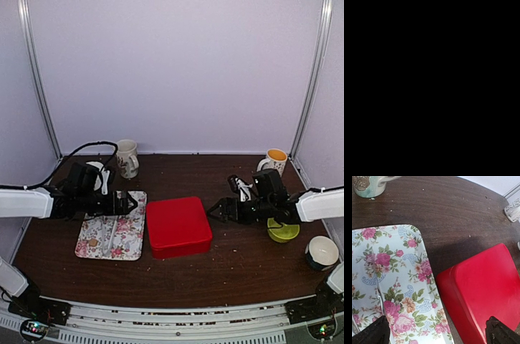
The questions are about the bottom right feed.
For the fingertips to be even with the red box near (486,284), the arm must advance 3.3 in.
Measured sideways from the fingers, the position of the red box near (486,284) is 3.1 in right.
